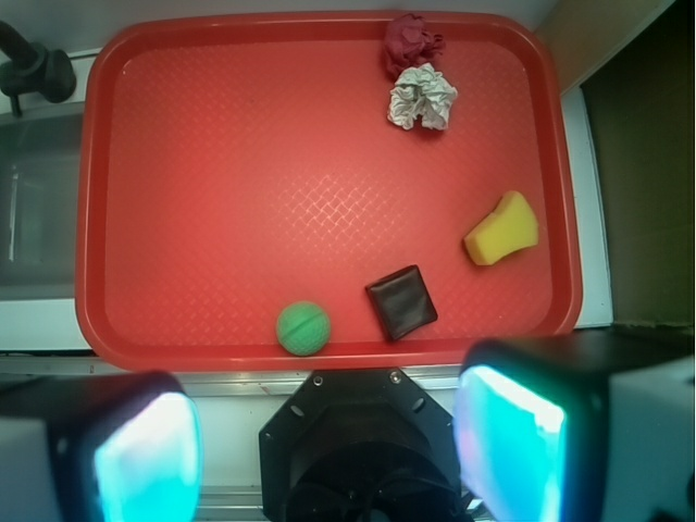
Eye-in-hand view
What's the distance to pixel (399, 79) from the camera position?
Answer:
275 millimeters
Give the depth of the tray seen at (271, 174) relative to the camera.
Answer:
293 millimeters
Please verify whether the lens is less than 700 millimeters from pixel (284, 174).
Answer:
Yes
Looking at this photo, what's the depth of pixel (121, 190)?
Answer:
289 millimeters
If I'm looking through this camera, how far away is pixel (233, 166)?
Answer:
293 millimeters
